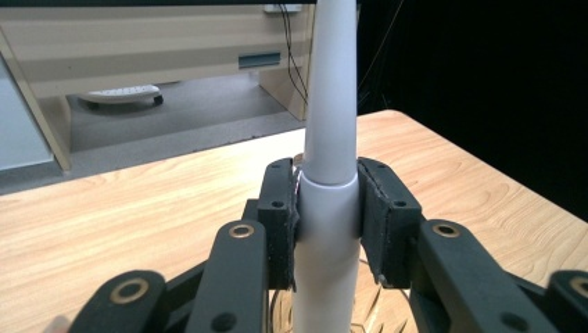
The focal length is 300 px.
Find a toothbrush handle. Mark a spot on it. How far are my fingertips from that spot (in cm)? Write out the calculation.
Where the fingertips would meet: pixel (321, 183), depth ≈ 11.2 cm
Toothbrush handle: pixel (326, 208), depth ≈ 8.8 cm
Forward = object depth - fingertip depth = 8.8 - 11.2 = -2.4 cm
Right of the fingertips ≈ -0.1 cm
Down from the fingertips ≈ 0.6 cm
Total distance = √(forward² + right² + down²) = √((-2.4)² + (-0.1)² + 0.6²) = 2.5 cm
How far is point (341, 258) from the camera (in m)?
0.094
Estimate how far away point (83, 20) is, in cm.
100.2
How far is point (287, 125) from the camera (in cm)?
163.5
